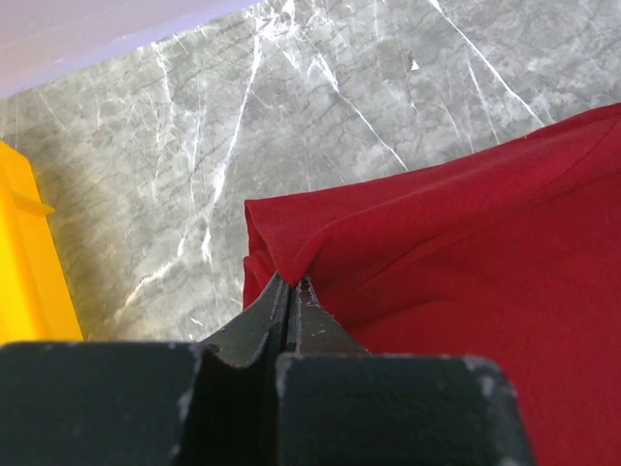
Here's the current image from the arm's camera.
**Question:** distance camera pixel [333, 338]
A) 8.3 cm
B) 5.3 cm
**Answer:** A) 8.3 cm

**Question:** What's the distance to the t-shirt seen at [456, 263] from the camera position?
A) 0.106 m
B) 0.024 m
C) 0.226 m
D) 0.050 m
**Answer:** C) 0.226 m

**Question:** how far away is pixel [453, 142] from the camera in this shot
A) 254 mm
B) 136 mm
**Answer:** A) 254 mm

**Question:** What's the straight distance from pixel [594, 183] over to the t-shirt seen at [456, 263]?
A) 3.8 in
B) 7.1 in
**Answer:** A) 3.8 in

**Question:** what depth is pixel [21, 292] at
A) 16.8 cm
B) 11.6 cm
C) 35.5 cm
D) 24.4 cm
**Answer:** A) 16.8 cm

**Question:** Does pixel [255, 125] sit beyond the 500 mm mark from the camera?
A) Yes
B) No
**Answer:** B) No

